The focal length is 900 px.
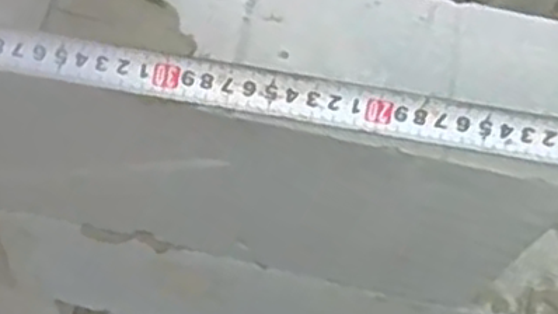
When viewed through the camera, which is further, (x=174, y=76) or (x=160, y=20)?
(x=160, y=20)

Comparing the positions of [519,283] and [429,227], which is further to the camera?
[519,283]

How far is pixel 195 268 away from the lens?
2.133ft

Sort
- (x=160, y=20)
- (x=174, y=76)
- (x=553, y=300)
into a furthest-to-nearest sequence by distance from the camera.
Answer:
(x=553, y=300), (x=160, y=20), (x=174, y=76)

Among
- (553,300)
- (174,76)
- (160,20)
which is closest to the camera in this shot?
(174,76)

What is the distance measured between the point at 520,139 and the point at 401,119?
5.5 cm

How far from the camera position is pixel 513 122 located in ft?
1.430

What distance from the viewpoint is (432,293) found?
0.628 metres

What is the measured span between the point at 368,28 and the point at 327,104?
8.1 cm

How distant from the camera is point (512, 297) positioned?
2.154 ft

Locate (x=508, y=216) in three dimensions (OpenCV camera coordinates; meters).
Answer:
(0.122, 0.032, 0.510)

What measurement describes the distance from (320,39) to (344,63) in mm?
18

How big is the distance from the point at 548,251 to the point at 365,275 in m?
0.148

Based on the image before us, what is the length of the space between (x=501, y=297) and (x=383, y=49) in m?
0.247

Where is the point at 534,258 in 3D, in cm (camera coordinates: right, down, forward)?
(17.7, 7.1, 66.9)

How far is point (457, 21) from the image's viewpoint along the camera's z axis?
0.503m

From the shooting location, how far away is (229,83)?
42.1 cm

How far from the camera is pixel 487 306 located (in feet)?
2.131

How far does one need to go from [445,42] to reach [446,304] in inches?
8.73

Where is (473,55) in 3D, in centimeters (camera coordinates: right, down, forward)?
(10.1, -5.4, 49.4)

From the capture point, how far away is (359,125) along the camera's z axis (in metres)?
0.429

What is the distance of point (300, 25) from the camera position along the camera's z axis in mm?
485

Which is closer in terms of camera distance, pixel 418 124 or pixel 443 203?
pixel 418 124
